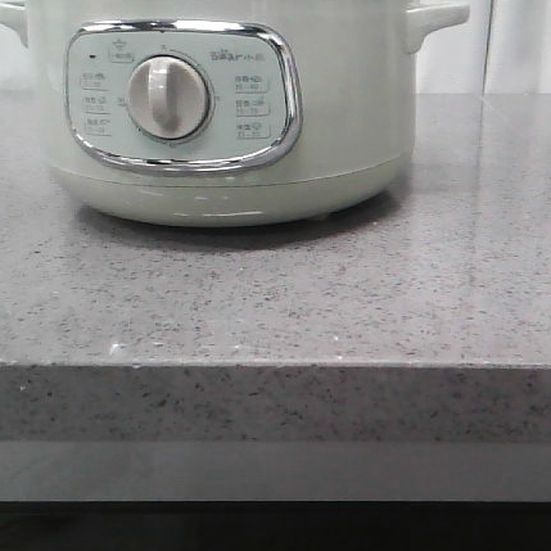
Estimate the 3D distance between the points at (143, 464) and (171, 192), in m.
0.14
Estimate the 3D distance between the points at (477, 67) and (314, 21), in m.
0.55
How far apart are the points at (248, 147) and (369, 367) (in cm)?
13.4
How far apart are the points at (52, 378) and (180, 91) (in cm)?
14.4
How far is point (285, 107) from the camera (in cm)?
31.7
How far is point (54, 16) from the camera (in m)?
0.33
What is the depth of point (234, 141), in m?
0.32
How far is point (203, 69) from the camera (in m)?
0.30
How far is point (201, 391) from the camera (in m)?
0.26
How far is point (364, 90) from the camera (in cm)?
34.8
